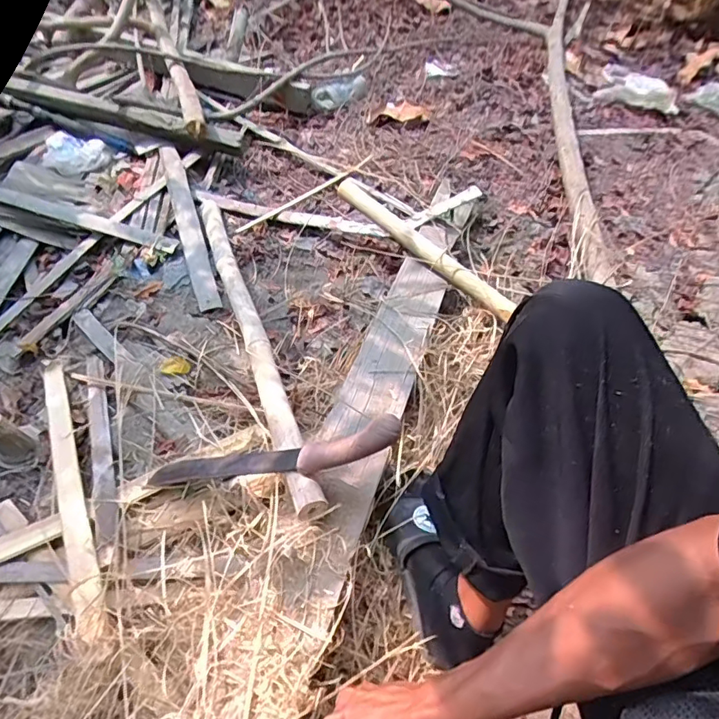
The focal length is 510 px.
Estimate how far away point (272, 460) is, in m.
0.640
